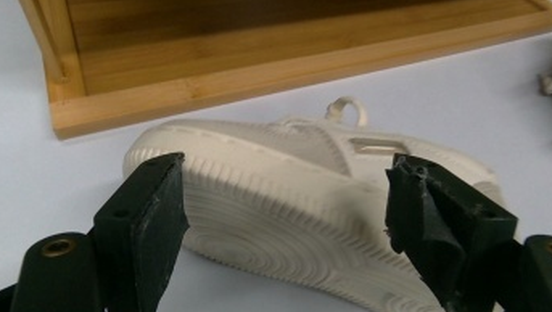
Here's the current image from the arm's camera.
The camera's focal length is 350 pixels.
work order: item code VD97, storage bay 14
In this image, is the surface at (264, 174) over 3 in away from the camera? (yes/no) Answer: yes
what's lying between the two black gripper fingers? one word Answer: shoe
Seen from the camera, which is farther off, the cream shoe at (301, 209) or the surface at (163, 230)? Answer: the cream shoe at (301, 209)
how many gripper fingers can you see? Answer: two
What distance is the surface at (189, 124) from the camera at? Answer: approx. 4.9 in
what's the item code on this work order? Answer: the item code is VD97.
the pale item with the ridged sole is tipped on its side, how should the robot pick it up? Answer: grip it gently across its sides
